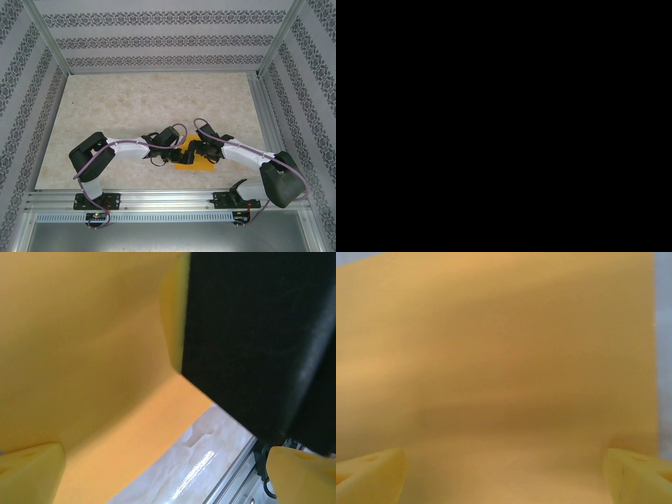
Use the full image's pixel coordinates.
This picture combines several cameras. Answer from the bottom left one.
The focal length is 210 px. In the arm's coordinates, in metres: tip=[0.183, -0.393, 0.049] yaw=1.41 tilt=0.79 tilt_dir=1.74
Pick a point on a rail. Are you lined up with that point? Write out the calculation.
Rail: pixel (231, 478)
Where the gripper would land if lowered vertically: (125, 430)
Offset right in the image ≈ 0.123 m
Offset up in the image ≈ -0.096 m
Image right, in the arm's axes = (cos(yaw), sin(yaw)) = (cos(1.41), sin(1.41)) = (0.160, 0.987)
Image up, in the arm's axes = (-sin(yaw), cos(yaw)) = (-0.987, 0.160)
Move = offset right × image right + offset up × image up = 0.123 × (0.160, 0.987) + (-0.096) × (-0.987, 0.160) = (0.114, 0.106) m
New position = tip + move = (0.183, -0.393) + (0.114, 0.106) = (0.297, -0.287) m
Length of the move = √(0.114² + 0.106²) = 0.156 m
Lined up (within 0.02 m)? 0.156 ≥ 0.02, so no
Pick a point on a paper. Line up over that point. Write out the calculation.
Paper: pixel (79, 357)
Where the gripper would land if lowered vertically: (125, 430)
Offset right in the image ≈ -0.021 m
Offset up in the image ≈ 0.043 m
Image right, in the arm's axes = (cos(yaw), sin(yaw)) = (cos(1.41), sin(1.41)) = (0.160, 0.987)
Image up, in the arm's axes = (-sin(yaw), cos(yaw)) = (-0.987, 0.160)
Move = offset right × image right + offset up × image up = -0.021 × (0.160, 0.987) + 0.043 × (-0.987, 0.160) = (-0.046, -0.014) m
New position = tip + move = (0.183, -0.393) + (-0.046, -0.014) = (0.137, -0.407) m
Length of the move = √((-0.046)² + (-0.014)²) = 0.048 m
Lined up to begin with (within 0.02 m)? 0.048 ≥ 0.02, so no
